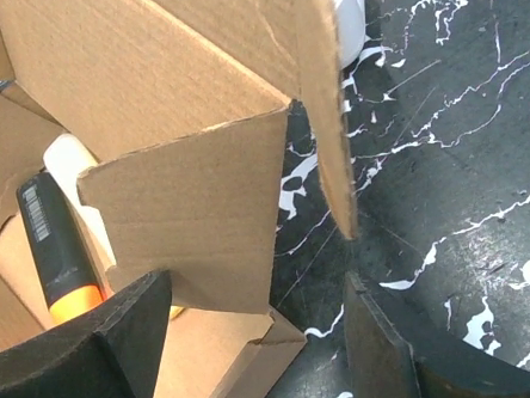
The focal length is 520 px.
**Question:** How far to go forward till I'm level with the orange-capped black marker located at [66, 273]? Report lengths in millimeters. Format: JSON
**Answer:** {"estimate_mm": 62}

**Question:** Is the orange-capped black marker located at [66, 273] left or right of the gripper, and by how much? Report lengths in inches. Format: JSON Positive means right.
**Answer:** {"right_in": -3.8}

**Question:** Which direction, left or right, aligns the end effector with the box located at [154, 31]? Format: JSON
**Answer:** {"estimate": "left"}

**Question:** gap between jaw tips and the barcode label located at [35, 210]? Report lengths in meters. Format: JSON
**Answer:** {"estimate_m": 0.175}

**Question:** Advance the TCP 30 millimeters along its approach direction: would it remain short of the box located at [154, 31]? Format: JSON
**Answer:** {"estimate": true}

